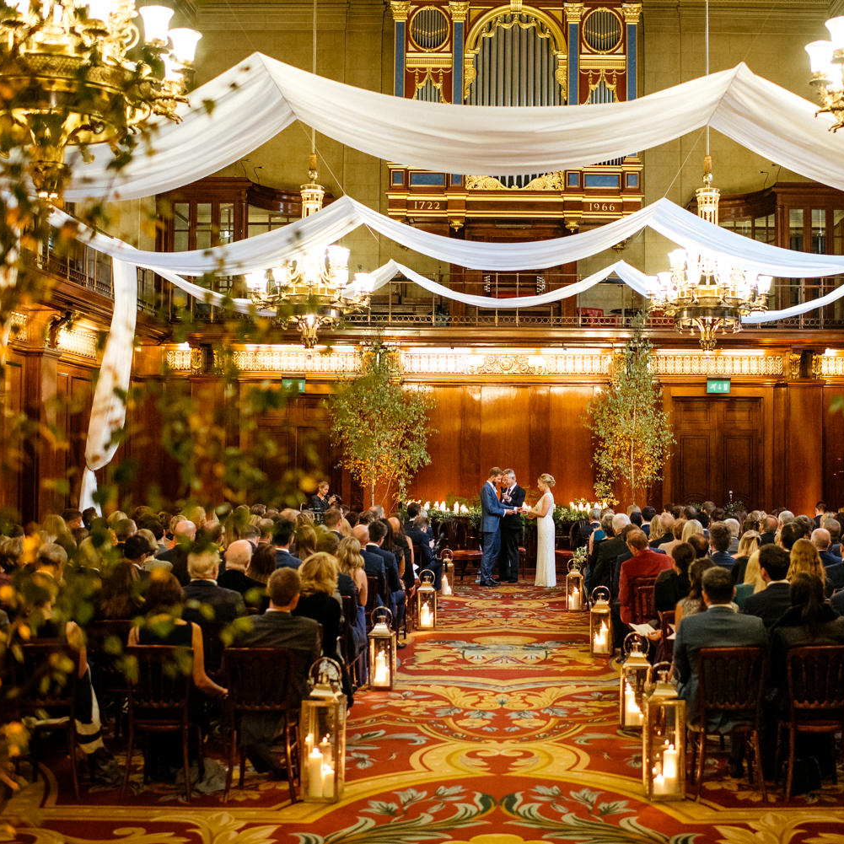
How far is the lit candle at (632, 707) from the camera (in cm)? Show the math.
Edge pixels: (626, 680), (626, 728)
Actual size ≈ 30.9 cm
Size in the image = 728 - 680 = 48 px
Focal length ≈ 990 px
Distance = focal length · actual size / size in the image = 990 · 30.9 / 48 = 637.3 cm
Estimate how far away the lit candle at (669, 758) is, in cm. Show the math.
Edge pixels: (670, 742), (669, 781)
Actual size ≈ 20.9 cm
Size in the image = √((670 - 669)² + (781 - 742)²) = 39 px
Distance = focal length · actual size / size in the image = 990 · 20.9 / 39 = 530.5 cm
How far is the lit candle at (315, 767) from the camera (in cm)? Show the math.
Edge pixels: (317, 743), (316, 798)
Actual size ≈ 28.8 cm
Size in the image = √((317 - 316)² + (798 - 743)²) = 55 px
Distance = focal length · actual size / size in the image = 990 · 28.8 / 55 = 518.4 cm
